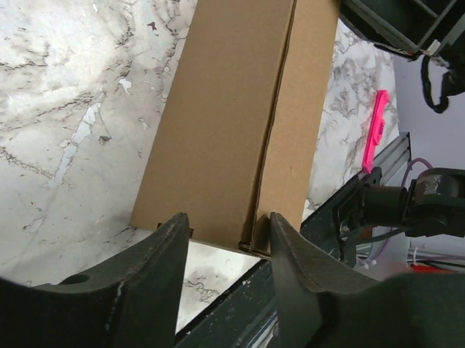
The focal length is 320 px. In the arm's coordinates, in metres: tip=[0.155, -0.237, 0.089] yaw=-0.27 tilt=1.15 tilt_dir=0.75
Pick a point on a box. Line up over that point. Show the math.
Box: at (237, 117)
Where the gripper would land: (227, 219)
Offset right in the picture ≈ 0.018 m
Offset up in the picture ≈ 0.052 m
Picture right, in the arm's axes = (cos(yaw), sin(yaw)) = (cos(-0.27), sin(-0.27)) = (0.964, -0.267)
Picture up, in the arm's axes = (-sin(yaw), cos(yaw)) = (0.267, 0.964)
Move = offset right × picture right + offset up × picture up = 0.018 × (0.964, -0.267) + 0.052 × (0.267, 0.964) = (0.031, 0.045) m
Goal = tip + move = (0.155, -0.237) + (0.031, 0.045) = (0.186, -0.192) m
Distance to move = √(0.031² + 0.045²) = 0.055 m
Lined up to begin with (within 0.02 m)? 0.055 ≥ 0.02, so no
